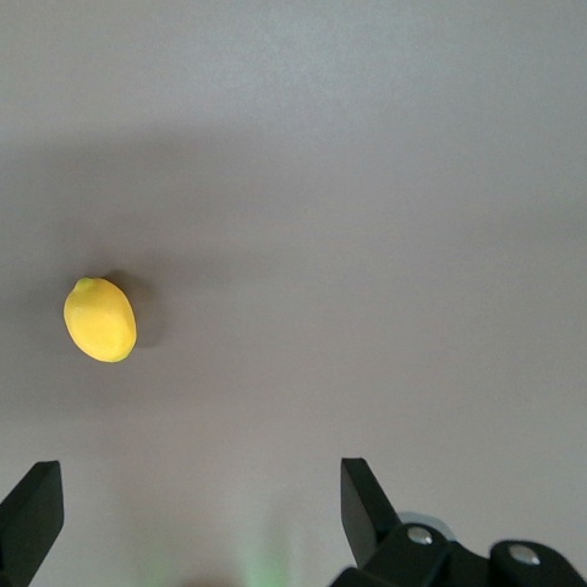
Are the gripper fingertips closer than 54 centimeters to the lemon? yes
